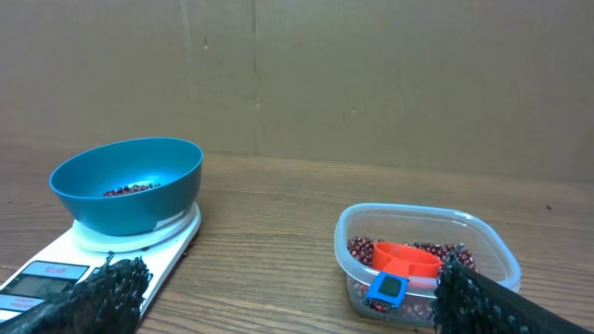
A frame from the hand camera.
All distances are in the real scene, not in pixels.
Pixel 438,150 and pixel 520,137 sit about 0.14m from each other.
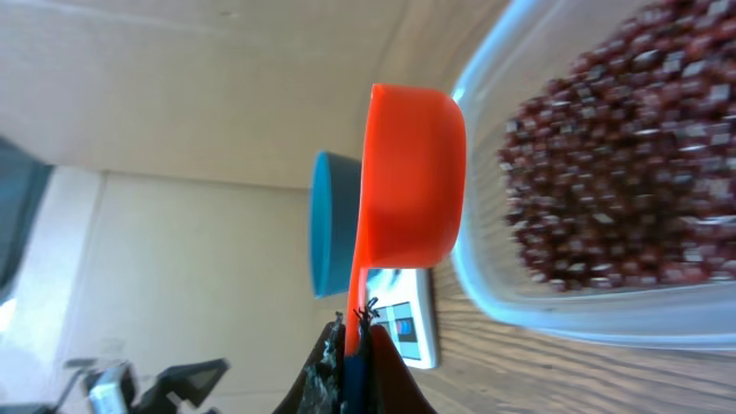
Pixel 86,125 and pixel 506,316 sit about 0.97m from each other.
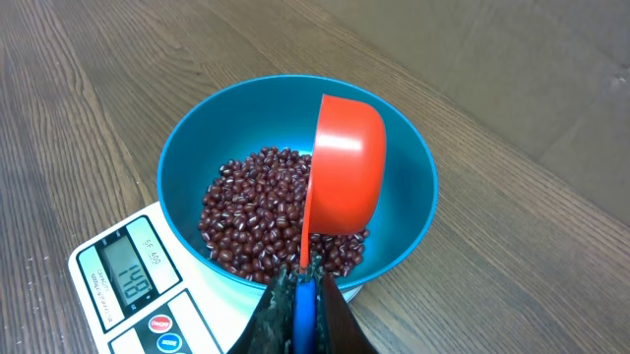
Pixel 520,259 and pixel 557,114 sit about 0.16m from each other.
